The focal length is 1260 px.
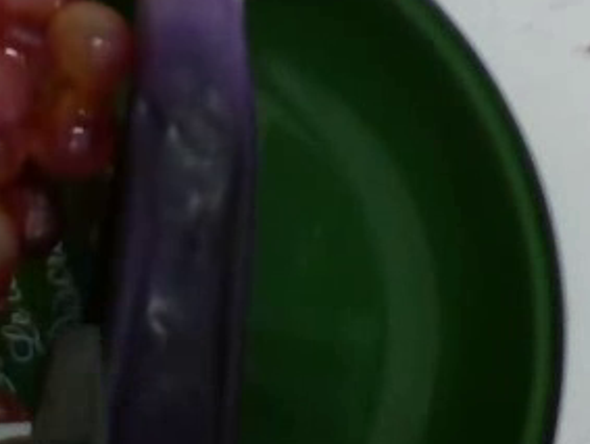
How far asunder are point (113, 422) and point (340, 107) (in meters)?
0.110

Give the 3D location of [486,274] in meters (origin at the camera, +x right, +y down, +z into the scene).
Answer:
(0.045, 0.012, 0.305)

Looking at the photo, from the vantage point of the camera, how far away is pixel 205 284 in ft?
0.867

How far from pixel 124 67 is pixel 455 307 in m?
0.099

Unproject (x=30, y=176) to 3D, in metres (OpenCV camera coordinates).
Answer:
(-0.060, -0.010, 0.282)

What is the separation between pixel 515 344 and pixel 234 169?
0.077 m

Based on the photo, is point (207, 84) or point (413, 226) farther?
point (413, 226)

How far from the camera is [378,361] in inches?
12.17

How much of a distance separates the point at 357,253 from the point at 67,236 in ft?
0.235

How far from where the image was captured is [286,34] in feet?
1.053

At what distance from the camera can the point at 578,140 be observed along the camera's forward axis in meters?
0.334

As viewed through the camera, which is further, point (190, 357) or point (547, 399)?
point (547, 399)

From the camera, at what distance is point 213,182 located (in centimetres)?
27.1

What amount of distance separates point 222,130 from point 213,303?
0.127 ft

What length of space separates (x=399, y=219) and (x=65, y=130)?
0.088 metres

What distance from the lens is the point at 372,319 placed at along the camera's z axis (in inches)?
12.25

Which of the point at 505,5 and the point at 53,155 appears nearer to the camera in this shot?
the point at 53,155

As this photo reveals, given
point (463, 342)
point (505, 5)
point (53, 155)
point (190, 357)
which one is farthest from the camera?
point (505, 5)

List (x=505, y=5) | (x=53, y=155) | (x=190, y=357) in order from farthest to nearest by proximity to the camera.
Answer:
(x=505, y=5)
(x=53, y=155)
(x=190, y=357)

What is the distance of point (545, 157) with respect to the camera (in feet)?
1.086

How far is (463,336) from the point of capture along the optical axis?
0.306 meters

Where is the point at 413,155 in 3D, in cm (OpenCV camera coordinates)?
(2.9, -1.7, 31.7)

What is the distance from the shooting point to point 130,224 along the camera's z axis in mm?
267
